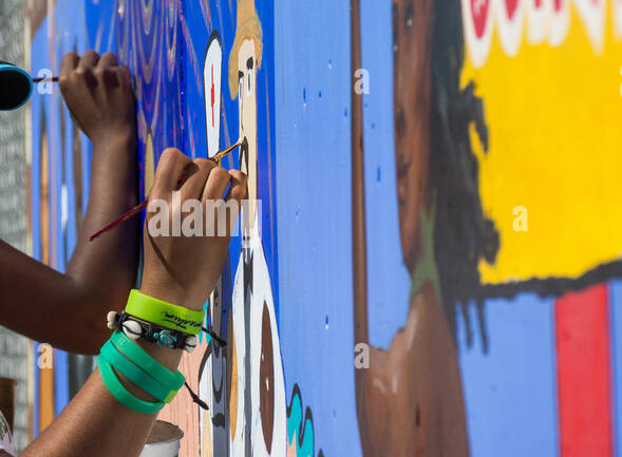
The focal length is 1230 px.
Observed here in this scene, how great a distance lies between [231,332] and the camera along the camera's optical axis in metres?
2.22

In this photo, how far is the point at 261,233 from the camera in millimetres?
2068

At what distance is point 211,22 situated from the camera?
237 centimetres

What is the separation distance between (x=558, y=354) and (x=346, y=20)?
2.30ft

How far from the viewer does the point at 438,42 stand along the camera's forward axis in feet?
4.42

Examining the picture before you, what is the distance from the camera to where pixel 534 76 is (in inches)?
45.4

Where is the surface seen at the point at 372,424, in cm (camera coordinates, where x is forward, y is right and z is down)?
(156, 8, 25)

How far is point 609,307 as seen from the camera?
3.39ft

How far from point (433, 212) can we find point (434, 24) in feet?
0.67

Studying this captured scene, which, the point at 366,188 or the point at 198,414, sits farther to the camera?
the point at 198,414

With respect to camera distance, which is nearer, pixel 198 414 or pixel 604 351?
pixel 604 351

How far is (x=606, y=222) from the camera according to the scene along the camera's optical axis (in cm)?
103

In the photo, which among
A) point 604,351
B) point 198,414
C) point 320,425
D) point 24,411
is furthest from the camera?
point 24,411

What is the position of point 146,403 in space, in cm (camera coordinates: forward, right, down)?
(153, -21, 22)

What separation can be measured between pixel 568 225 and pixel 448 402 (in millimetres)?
312

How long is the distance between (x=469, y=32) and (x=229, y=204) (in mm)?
710

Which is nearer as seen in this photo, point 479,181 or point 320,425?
point 479,181

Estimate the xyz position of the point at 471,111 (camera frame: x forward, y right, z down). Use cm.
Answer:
(127, 16, -12)

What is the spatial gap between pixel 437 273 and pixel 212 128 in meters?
1.07

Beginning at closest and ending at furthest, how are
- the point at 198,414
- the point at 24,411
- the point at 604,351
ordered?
the point at 604,351 → the point at 198,414 → the point at 24,411

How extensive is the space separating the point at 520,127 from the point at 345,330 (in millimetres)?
577

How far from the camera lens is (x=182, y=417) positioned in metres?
2.73

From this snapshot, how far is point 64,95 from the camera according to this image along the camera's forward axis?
119 inches
